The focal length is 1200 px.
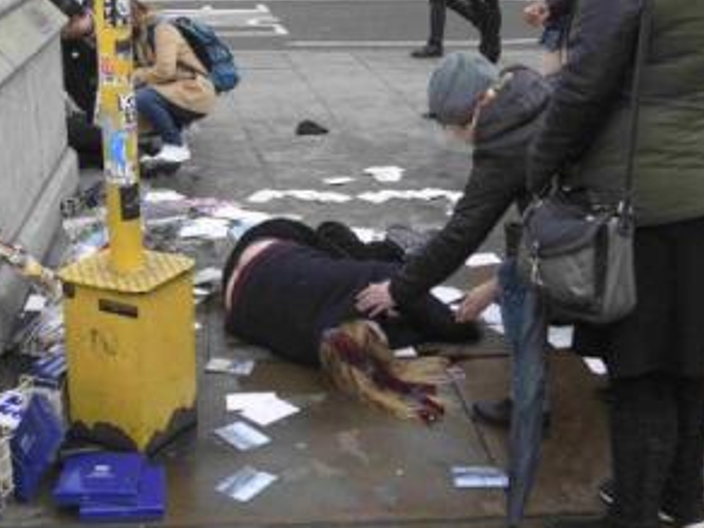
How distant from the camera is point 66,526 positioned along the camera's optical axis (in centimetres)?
363

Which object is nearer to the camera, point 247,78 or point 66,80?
point 66,80

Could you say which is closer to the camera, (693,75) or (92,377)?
(693,75)

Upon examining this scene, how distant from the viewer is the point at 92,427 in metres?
4.07

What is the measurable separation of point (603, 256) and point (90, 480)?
1751mm

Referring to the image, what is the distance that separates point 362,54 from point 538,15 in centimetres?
538

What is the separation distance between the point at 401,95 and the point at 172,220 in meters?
4.13

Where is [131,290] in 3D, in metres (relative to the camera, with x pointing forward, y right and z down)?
(3.85, -0.72, 0.09)

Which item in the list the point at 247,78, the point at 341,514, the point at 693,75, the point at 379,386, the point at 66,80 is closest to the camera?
the point at 693,75

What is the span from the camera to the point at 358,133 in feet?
29.2

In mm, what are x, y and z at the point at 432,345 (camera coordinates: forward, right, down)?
(5103, 341, 347)

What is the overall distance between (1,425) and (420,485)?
1.39 meters

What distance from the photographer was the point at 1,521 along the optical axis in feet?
11.9

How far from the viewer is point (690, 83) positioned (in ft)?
9.90

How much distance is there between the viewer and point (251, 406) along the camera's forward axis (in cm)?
449

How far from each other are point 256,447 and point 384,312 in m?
0.77

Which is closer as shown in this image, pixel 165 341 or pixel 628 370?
pixel 628 370

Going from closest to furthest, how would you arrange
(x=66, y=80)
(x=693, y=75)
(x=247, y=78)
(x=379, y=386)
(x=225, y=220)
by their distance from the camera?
(x=693, y=75)
(x=379, y=386)
(x=225, y=220)
(x=66, y=80)
(x=247, y=78)

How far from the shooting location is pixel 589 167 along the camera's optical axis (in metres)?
3.19

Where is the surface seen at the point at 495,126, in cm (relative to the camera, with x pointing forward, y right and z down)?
(418, 50, -48)

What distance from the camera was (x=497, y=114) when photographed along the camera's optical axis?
418 cm

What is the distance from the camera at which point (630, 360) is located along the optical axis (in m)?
3.23

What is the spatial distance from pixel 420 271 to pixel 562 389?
0.83 m
